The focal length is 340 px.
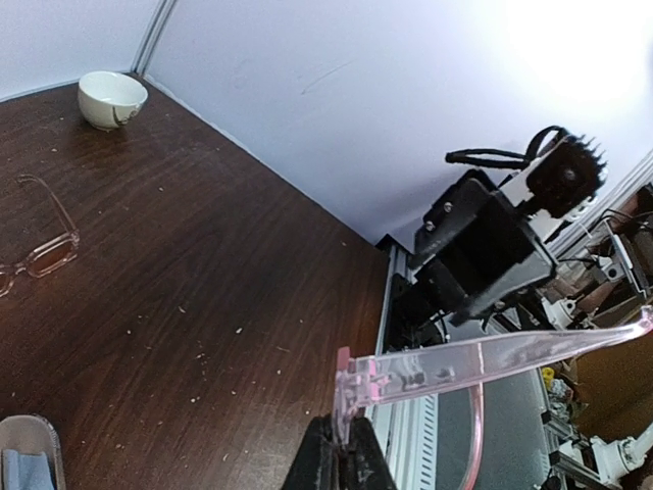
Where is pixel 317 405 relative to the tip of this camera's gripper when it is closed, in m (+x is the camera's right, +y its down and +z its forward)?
(-0.021, 0.118, 0.272)

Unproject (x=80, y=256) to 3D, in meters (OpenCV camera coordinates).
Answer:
(-0.270, 0.001, 0.296)

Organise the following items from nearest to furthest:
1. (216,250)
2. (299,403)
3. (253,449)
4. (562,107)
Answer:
(253,449) < (299,403) < (216,250) < (562,107)

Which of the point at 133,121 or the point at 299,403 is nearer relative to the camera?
the point at 299,403

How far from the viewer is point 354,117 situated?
64.6 centimetres

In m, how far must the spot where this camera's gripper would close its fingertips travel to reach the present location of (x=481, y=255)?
0.19

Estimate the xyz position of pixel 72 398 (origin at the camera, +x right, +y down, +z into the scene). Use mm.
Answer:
(-218, 119, 211)

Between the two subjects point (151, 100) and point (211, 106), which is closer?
point (151, 100)

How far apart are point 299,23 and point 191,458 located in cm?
71.0

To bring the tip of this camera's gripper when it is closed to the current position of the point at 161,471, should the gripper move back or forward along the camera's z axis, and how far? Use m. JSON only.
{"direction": "forward", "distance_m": 0.128}

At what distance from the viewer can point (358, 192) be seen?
72.1cm

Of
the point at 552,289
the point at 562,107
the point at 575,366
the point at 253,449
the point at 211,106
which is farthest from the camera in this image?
the point at 575,366

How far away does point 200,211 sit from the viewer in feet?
1.51

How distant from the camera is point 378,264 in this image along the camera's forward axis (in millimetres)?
661

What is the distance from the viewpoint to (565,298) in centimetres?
117.7

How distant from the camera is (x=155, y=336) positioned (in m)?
0.30

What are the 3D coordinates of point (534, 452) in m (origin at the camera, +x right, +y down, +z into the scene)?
(0.404, 0.400, 0.539)

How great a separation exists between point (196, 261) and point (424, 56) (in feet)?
1.75

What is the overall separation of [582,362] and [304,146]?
118.60 inches

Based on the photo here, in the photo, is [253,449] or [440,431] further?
[440,431]

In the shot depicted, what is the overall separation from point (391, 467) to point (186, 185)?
0.48m

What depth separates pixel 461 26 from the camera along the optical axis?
51.3 cm

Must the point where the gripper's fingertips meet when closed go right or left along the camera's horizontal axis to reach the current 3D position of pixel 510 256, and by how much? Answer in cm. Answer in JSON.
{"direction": "right", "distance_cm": 12.2}

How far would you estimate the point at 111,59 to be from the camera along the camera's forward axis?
543 mm

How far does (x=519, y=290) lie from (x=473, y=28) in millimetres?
561

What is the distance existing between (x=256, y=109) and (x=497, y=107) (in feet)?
1.61

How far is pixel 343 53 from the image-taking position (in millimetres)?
586
